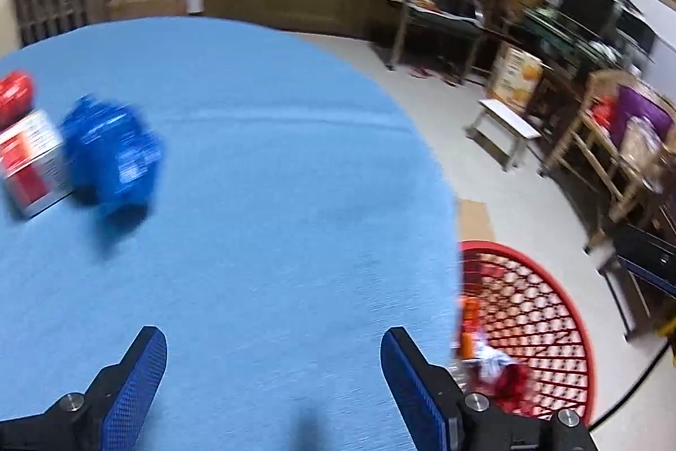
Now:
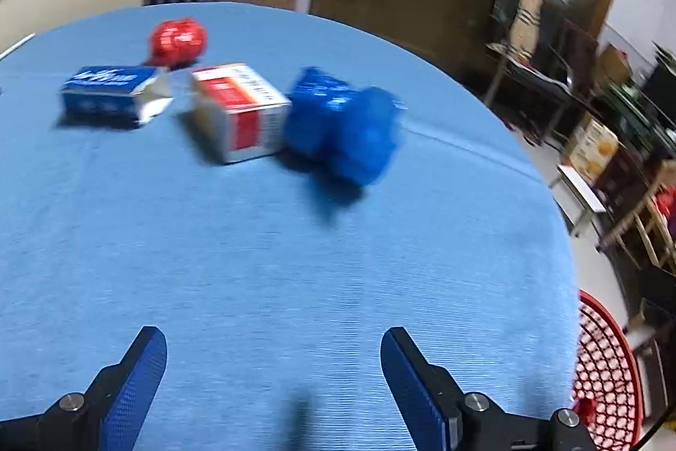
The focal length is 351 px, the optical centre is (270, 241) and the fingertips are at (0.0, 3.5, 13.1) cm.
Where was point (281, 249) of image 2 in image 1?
[60, 296]
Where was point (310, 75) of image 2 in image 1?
[82, 107]
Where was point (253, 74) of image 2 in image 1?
[40, 122]
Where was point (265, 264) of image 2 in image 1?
[45, 313]
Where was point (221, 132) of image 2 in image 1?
[15, 191]
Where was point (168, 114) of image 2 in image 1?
out of view
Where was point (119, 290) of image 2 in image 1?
out of view
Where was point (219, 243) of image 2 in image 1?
[17, 300]
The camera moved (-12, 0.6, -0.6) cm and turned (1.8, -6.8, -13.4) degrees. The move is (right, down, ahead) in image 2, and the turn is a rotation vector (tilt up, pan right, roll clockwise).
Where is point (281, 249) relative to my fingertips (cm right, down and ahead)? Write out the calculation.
Same point in image 1: (60, 296)
Lens distortion: too large to triangulate
Depth by eye ≈ 21.0 cm
Right of the camera = (x − centre x) × depth ÷ focal length = (281 − 270) × 21.0 ÷ 351 = 0.7 cm
Down from the camera = (y − centre y) × depth ÷ focal length = (249 − 241) × 21.0 ÷ 351 = 0.5 cm
From the fingertips = (right, down, depth) − fingertips = (0.7, 0.5, 21.0) − (0.0, 3.5, 13.1) = (0.7, -3.0, 7.9) cm
Would closing now pinch that exact spot? no
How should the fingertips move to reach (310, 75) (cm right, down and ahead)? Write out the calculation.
Same point in image 1: (82, 107)
Lens distortion: too large to triangulate
Depth by eye ≈ 24.0 cm
Right of the camera ≈ 3.0 cm
Down from the camera ≈ -12.4 cm
From the fingertips = (right, down, depth) − fingertips = (3.0, -12.4, 24.0) − (0.0, 3.5, 13.1) = (3.0, -15.9, 10.9) cm
Would closing now pinch that exact spot? no
